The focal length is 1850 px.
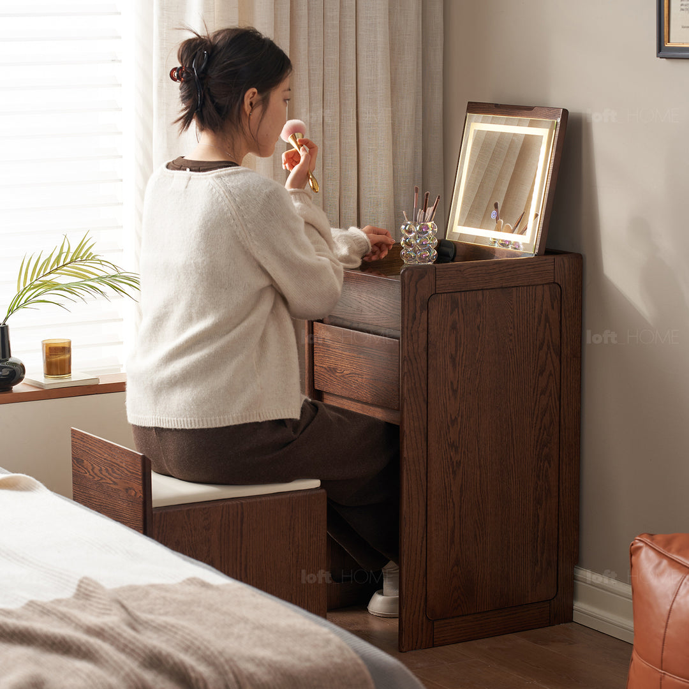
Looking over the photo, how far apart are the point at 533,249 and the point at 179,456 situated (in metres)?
1.22

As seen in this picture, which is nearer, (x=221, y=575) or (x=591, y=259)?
(x=221, y=575)

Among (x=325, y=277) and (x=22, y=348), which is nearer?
(x=325, y=277)

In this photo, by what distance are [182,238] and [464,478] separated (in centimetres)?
105

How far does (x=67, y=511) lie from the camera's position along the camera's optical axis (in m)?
2.67

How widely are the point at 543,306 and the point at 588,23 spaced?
698 millimetres

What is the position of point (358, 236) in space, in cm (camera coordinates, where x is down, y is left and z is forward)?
(-26, -3, 447)

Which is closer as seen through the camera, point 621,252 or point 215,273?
point 215,273

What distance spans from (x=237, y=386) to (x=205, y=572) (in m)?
1.41

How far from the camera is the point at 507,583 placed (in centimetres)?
454

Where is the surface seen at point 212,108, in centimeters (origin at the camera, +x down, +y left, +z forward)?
(-49, 27, 383)

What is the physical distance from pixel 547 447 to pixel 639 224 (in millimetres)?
613

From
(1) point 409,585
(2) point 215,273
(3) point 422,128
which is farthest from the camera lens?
(3) point 422,128

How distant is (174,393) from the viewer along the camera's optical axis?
12.1 feet

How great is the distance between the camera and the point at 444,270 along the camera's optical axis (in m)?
4.19

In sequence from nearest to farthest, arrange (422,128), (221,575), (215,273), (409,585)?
(221,575) → (215,273) → (409,585) → (422,128)

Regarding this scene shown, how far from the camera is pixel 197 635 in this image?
187 cm

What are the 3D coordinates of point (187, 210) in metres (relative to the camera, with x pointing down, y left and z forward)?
(-0.27, 0.31, 3.70)

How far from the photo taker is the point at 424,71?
213 inches

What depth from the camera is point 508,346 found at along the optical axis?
4397 mm

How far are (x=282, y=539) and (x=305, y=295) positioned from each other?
0.50 m

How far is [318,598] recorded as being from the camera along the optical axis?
3855mm

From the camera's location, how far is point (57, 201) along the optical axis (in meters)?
4.79
